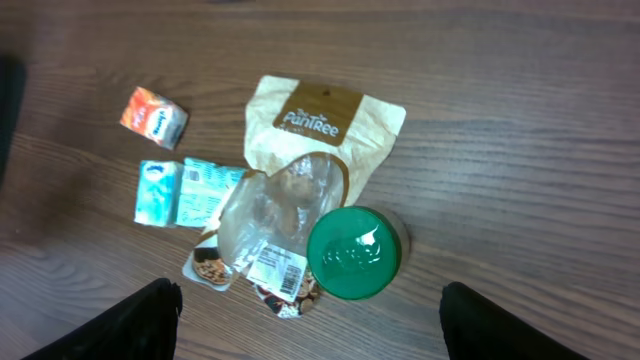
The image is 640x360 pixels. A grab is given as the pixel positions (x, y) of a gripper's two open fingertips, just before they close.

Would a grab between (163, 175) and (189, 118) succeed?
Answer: No

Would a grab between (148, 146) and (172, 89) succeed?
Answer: Yes

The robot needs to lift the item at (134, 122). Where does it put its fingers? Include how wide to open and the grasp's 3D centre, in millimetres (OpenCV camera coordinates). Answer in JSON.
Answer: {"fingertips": [[150, 144], [172, 91]], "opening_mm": 73, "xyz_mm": [-197, -76, 407]}

